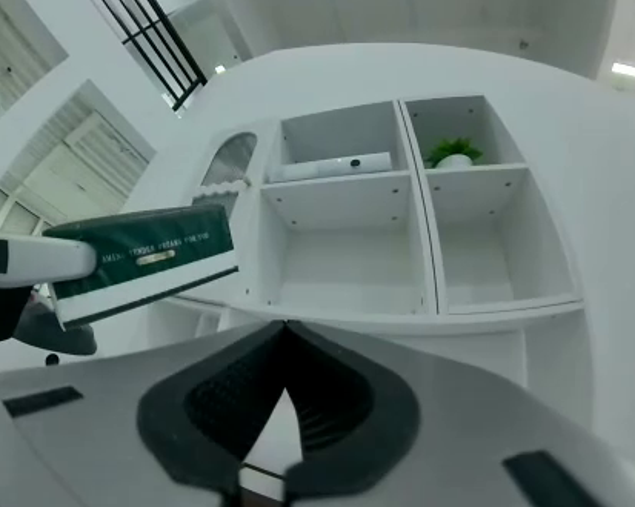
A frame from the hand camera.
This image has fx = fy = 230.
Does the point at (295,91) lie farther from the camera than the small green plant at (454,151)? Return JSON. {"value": true}
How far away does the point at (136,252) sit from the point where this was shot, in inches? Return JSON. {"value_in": 5.8}
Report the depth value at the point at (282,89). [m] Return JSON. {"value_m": 1.310}
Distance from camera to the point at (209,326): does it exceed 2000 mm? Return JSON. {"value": false}
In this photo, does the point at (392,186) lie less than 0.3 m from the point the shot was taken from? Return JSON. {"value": false}
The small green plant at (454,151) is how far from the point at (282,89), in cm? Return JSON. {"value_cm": 128.2}
